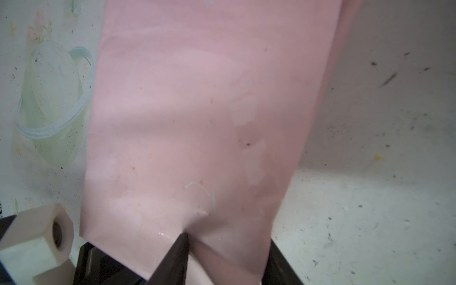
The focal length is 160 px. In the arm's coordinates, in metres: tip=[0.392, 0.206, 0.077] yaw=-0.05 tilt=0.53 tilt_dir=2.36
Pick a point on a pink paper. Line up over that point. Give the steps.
Pink paper: at (212, 75)
Where the gripper would land: (222, 242)
Gap right in the picture ~ 0.000 m
Gap up in the picture ~ 0.085 m
Picture right, in the arm's axes = (cos(yaw), sin(yaw)) = (cos(-0.05), sin(-0.05)) = (0.999, -0.050)
Picture up, in the arm's axes = (-sin(yaw), cos(yaw)) = (0.050, 0.999)
Move = gap right * picture right + gap up * picture up = 0.000 * (0.999, -0.050) + 0.085 * (0.050, 0.999) = (0.004, 0.085) m
Target = tip + move = (0.392, 0.206) + (0.004, 0.085) = (0.396, 0.291) m
Distance to move = sqrt(0.004**2 + 0.085**2) = 0.085 m
Already lined up (within 0.02 m)? 0.085 >= 0.02, so no
